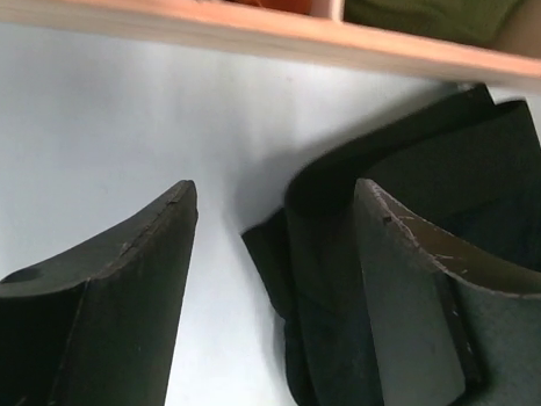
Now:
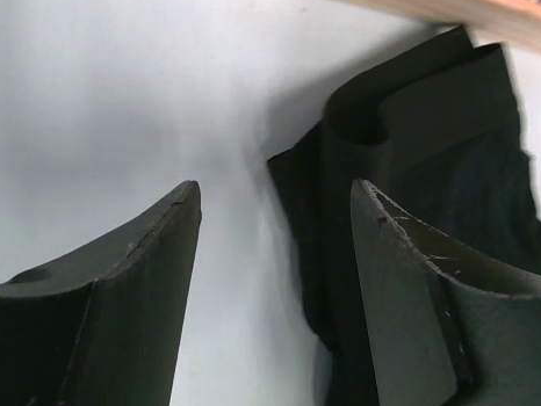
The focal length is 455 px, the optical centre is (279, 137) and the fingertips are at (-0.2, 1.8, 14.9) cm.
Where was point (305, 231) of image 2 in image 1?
[283, 303]
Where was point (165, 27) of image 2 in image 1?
[136, 103]
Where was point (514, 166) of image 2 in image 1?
[539, 232]
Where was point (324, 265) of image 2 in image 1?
[302, 340]
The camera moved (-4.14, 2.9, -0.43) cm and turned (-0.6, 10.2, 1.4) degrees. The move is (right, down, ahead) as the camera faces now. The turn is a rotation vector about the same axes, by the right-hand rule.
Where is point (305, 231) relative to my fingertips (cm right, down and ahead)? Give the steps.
In image 1: (283, 303)
Lens distortion: small
With the camera's turn undone = (283, 303) rotated by (0.6, -10.2, -1.4) degrees = (205, 301)
Shift in x = 205 − 305 = -100 px
Pixels from centre = 205 − 279 = -74 px
Depth = (focal length × move right − pixels from centre × move ahead) ÷ shift = (455 × (-4.14) − (-74) × (-0.43)) ÷ (-100) = (-1883.7 − 31.82) ÷ (-100) = -1915.52 ÷ (-100) = 19.2 cm
Right of the camera = (x − centre x) × depth ÷ focal length = (305 − 279) × 19.2 ÷ 455 = 1.1 cm
Down from the camera = (y − centre y) × depth ÷ focal length = (231 − 137) × 19.2 ÷ 455 = 4.0 cm
From the fingertips = (right, down, depth) − fingertips = (1.1, 4.0, 19.2) − (-0.2, 1.8, 14.9) = (1.3, 2.2, 4.3) cm
Between the fingers? no
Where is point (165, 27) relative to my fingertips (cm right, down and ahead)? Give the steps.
In image 1: (136, 103)
Lens distortion: small
With the camera's turn undone = (136, 103) rotated by (0.6, -10.2, -1.4) degrees = (40, 100)
Shift in x = 40 − 165 = -125 px
Pixels from centre = 40 − 279 = -239 px
Depth = (focal length × move right − pixels from centre × move ahead) ÷ shift = (455 × (-4.14) − (-239) × (-0.43)) ÷ (-125) = (-1883.7 − 102.77) ÷ (-125) = -1986.47 ÷ (-125) = 15.9 cm
Right of the camera = (x − centre x) × depth ÷ focal length = (165 − 279) × 15.9 ÷ 455 = -4.0 cm
Down from the camera = (y − centre y) × depth ÷ focal length = (27 − 137) × 15.9 ÷ 455 = -3.8 cm
From the fingertips = (right, down, depth) − fingertips = (-4.0, -3.8, 15.9) − (-0.2, 1.8, 14.9) = (-3.8, -5.6, 1.0) cm
Between the fingers? no
